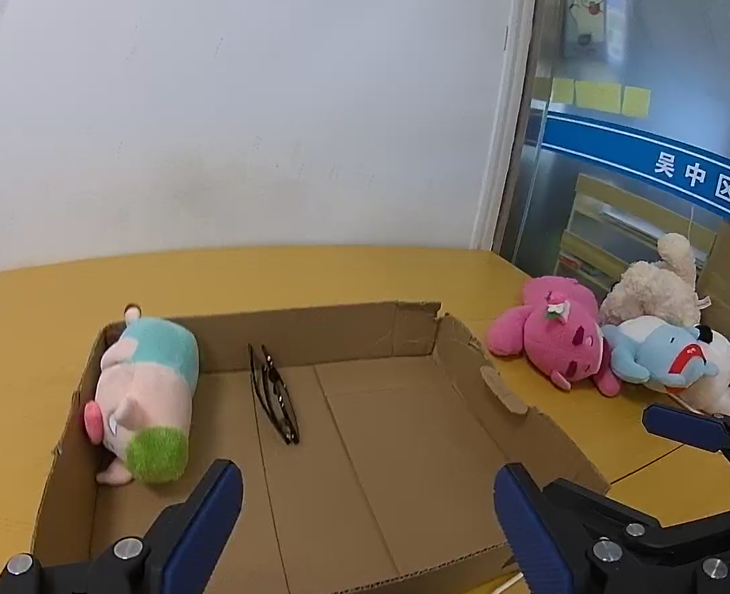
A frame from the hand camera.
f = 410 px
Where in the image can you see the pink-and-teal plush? column 147, row 394
